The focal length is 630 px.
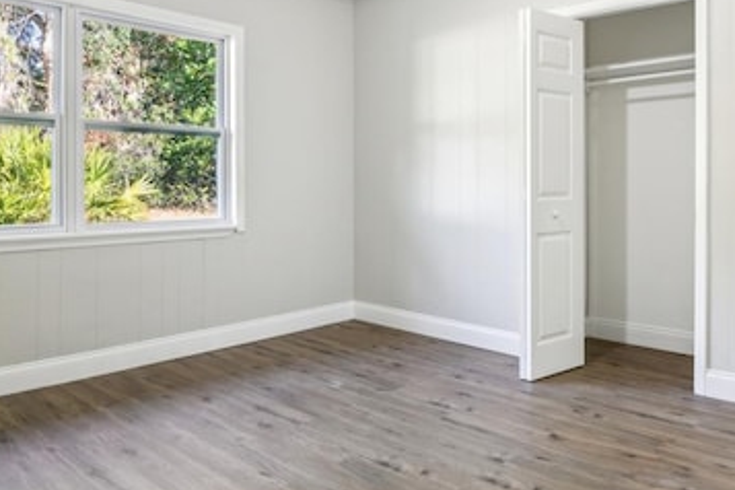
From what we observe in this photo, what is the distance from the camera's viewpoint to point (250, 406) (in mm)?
3639

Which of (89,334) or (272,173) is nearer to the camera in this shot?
(89,334)

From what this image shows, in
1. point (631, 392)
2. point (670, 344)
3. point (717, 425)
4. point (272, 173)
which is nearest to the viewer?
point (717, 425)

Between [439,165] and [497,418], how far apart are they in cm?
220

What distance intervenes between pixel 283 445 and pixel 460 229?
2230 mm

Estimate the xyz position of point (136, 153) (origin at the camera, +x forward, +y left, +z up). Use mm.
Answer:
(4504, 1500, 632)

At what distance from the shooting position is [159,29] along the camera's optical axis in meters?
4.48

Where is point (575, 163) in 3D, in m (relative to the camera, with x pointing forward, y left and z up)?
(3.92, -1.35, 0.52)

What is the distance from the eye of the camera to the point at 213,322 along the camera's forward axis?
4838 mm

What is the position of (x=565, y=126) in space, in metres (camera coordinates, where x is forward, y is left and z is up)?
(3.86, -1.26, 0.75)

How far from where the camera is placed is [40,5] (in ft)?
13.1

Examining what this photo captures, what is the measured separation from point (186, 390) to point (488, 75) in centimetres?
282

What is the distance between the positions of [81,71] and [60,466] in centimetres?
234

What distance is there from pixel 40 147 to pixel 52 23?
0.75 meters

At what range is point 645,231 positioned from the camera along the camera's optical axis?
4.37 meters

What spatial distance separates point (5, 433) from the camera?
3.45 m

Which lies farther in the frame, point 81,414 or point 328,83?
point 328,83

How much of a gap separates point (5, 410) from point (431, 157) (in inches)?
119

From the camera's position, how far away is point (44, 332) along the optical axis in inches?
162

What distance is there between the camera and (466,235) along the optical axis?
186 inches

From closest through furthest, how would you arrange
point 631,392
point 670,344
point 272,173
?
point 631,392, point 670,344, point 272,173

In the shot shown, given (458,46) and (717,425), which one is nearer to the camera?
(717,425)

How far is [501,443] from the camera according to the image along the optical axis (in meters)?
2.97
